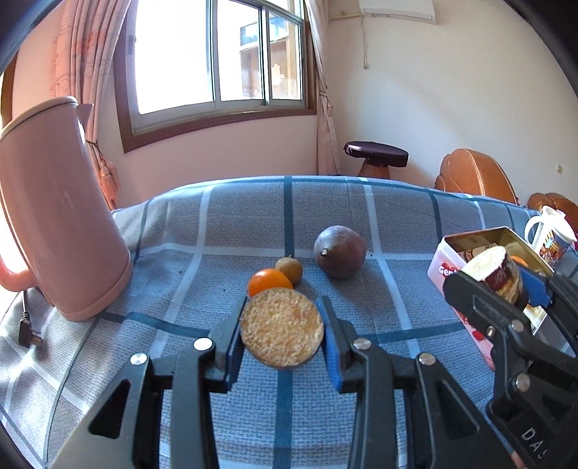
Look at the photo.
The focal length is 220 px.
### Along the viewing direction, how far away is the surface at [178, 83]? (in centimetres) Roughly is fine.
85 cm

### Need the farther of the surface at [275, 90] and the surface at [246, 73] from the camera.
the surface at [275, 90]

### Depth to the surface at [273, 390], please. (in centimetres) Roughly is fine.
13 cm

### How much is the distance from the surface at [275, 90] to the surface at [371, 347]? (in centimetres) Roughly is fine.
196 cm

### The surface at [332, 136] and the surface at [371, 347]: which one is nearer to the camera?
the surface at [371, 347]

